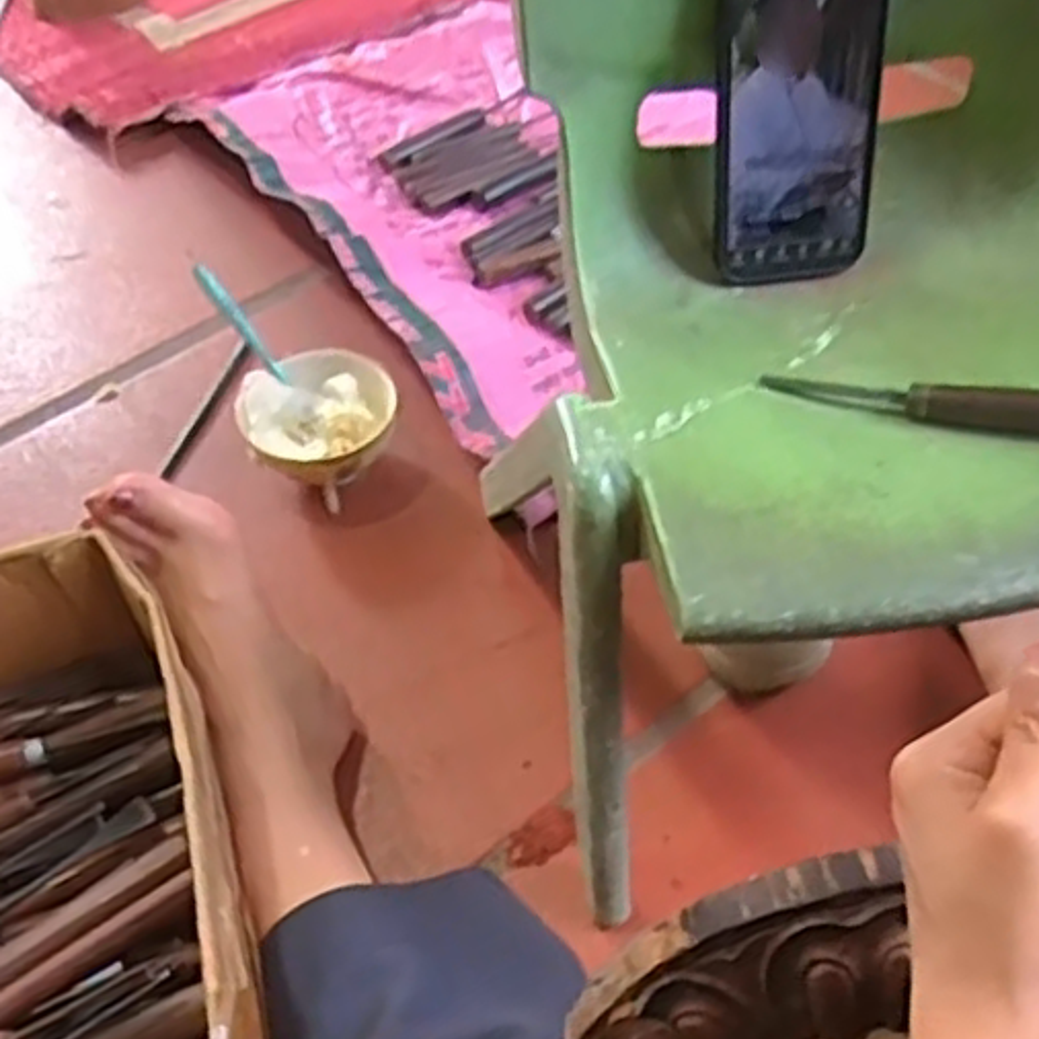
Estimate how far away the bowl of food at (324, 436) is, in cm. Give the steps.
Endpoints: (233, 415), (397, 415)
Physical span ~ 11.6 cm
Apparent span = 397 - 233 = 164 px
Focal length ~ 1200 px
Depth = focal length * physical span / apparent span = 1200 * 11.6 / 164 = 84.9 cm
